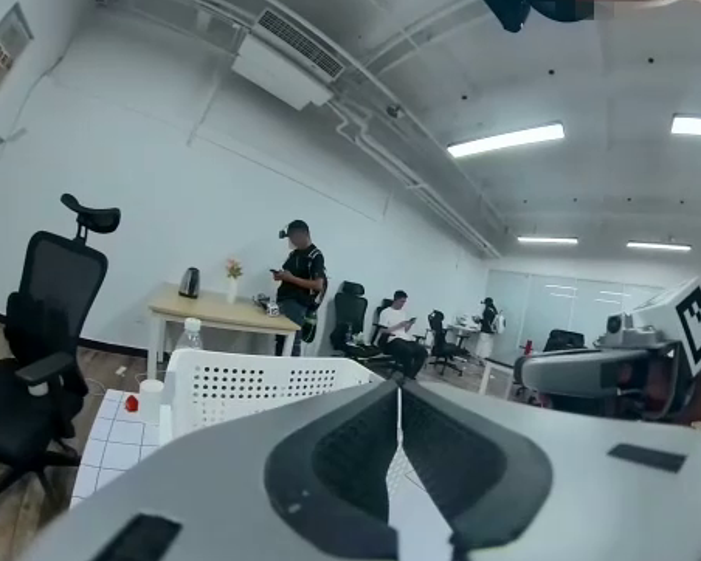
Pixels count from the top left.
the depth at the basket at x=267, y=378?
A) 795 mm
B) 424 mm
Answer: B
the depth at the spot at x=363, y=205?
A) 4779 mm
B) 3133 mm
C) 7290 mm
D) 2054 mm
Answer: B
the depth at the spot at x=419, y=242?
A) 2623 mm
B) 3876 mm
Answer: B
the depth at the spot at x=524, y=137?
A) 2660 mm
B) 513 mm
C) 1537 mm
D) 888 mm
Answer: C
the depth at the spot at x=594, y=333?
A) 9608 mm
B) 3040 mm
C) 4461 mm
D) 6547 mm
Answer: B
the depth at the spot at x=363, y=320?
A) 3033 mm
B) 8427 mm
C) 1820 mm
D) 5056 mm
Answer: A
